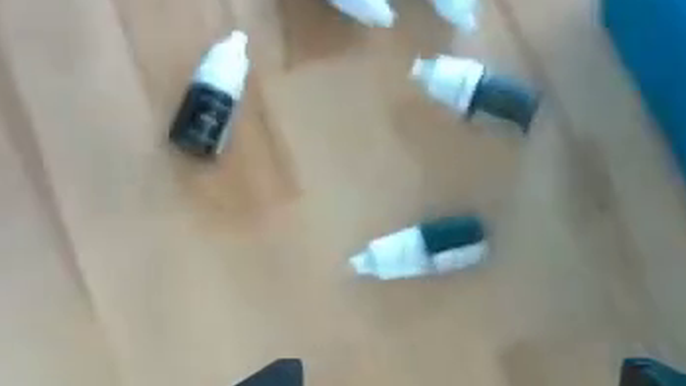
What would the loose food coloring bottles measure tip to tip? (Unit: mm) Return JSON.
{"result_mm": 50}
Is the width of one of the loose food coloring bottles above 30 mm? Return JSON.
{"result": false}
Give the depth of the loose food coloring bottles relative to the camera. (Unit: mm) Return JSON.
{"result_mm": 229}
